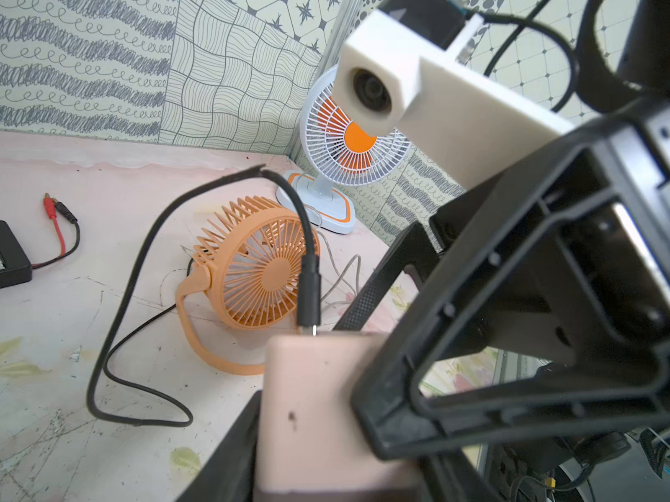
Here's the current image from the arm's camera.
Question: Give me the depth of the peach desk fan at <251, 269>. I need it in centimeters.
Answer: It's about 27.3 centimeters away.

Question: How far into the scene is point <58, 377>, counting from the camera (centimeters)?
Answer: Roughly 22.5 centimeters.

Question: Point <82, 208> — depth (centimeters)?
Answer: It's about 35.4 centimeters away.

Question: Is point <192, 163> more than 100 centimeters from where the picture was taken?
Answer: No.

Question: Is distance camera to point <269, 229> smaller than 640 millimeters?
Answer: Yes.

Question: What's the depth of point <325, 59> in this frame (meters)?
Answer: The camera is 0.761 meters from point <325, 59>.

